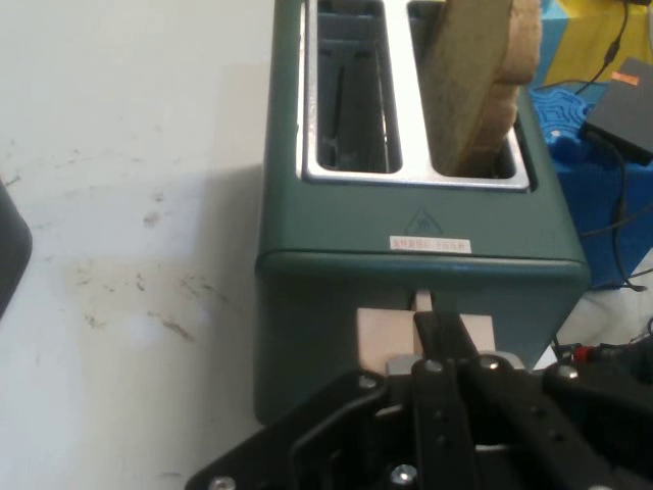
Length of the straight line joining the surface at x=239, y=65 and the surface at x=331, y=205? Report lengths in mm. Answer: Just about 341 mm.
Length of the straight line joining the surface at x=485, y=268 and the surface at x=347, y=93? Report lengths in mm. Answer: Just about 185 mm.
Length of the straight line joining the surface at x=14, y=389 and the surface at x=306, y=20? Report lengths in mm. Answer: Just about 253 mm.
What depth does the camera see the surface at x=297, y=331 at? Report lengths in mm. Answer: 250 mm or so.
